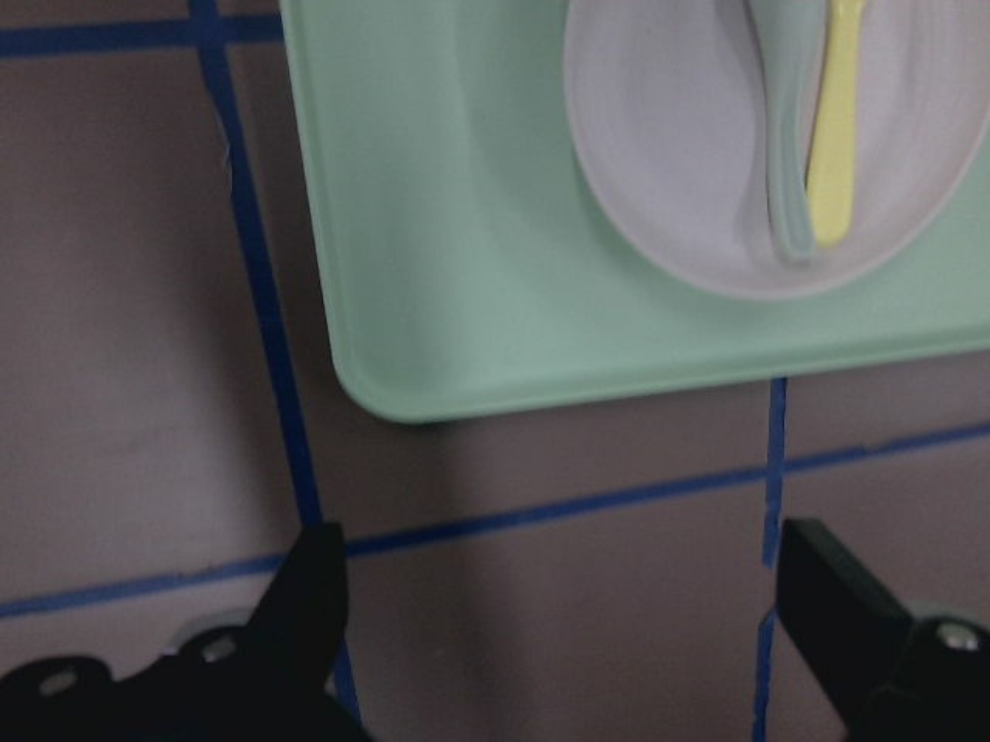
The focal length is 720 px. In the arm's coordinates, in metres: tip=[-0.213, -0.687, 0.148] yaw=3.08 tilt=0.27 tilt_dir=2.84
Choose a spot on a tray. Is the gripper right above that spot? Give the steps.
Tray: pixel (449, 232)
Where the gripper would land: (446, 367)
Error right in the picture ≈ 0.004 m
Error up in the picture ≈ 0.055 m
Picture right, in the arm's axes = (cos(yaw), sin(yaw)) = (cos(3.08), sin(3.08)) = (-0.998, 0.062)
Picture up, in the arm's axes = (-sin(yaw), cos(yaw)) = (-0.062, -0.998)
Move = error right × picture right + error up × picture up = 0.004 × (-0.998, 0.062) + 0.055 × (-0.062, -0.998) = (-0.007, -0.055) m
Target = tip + move = (-0.213, -0.687) + (-0.007, -0.055) = (-0.220, -0.742) m
Length of the move = √((-0.007)² + (-0.055)²) = 0.055 m
Lined up (within 0.02 m)? 0.055 ≥ 0.02, so no
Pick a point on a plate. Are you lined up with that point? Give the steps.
Plate: pixel (667, 139)
Where the gripper would land: (446, 367)
Error right in the picture ≈ 0.094 m
Error up in the picture ≈ 0.089 m
Picture right, in the arm's axes = (cos(yaw), sin(yaw)) = (cos(3.08), sin(3.08)) = (-0.998, 0.062)
Picture up, in the arm's axes = (-sin(yaw), cos(yaw)) = (-0.062, -0.998)
Move = error right × picture right + error up × picture up = 0.094 × (-0.998, 0.062) + 0.089 × (-0.062, -0.998) = (-0.099, -0.083) m
Target = tip + move = (-0.213, -0.687) + (-0.099, -0.083) = (-0.312, -0.770) m
Length of the move = √((-0.099)² + (-0.083)²) = 0.129 m
Lined up (within 0.02 m)? 0.129 ≥ 0.02, so no
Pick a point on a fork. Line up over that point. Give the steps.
Fork: pixel (834, 139)
Where the gripper would land: (446, 367)
Error right in the picture ≈ 0.167 m
Error up in the picture ≈ 0.088 m
Picture right, in the arm's axes = (cos(yaw), sin(yaw)) = (cos(3.08), sin(3.08)) = (-0.998, 0.062)
Picture up, in the arm's axes = (-sin(yaw), cos(yaw)) = (-0.062, -0.998)
Move = error right × picture right + error up × picture up = 0.167 × (-0.998, 0.062) + 0.088 × (-0.062, -0.998) = (-0.172, -0.077) m
Target = tip + move = (-0.213, -0.687) + (-0.172, -0.077) = (-0.385, -0.764) m
Length of the move = √((-0.172)² + (-0.077)²) = 0.188 m
Lined up already (within 0.02 m)? 0.188 ≥ 0.02, so no
